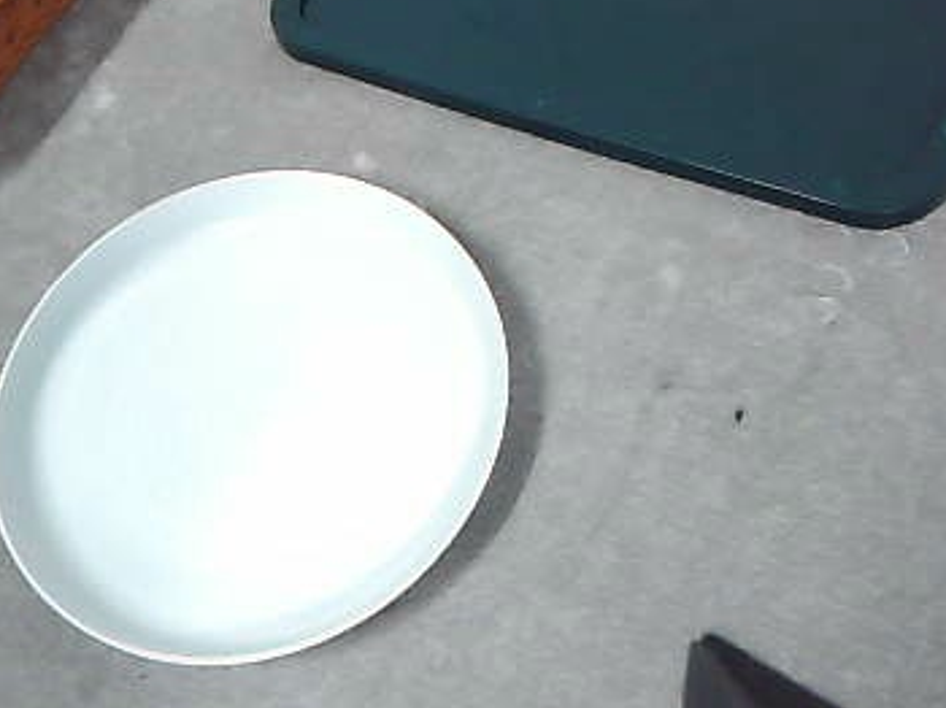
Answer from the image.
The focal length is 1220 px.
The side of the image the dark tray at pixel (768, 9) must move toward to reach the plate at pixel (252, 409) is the left.
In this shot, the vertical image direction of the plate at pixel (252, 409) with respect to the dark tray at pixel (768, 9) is down.
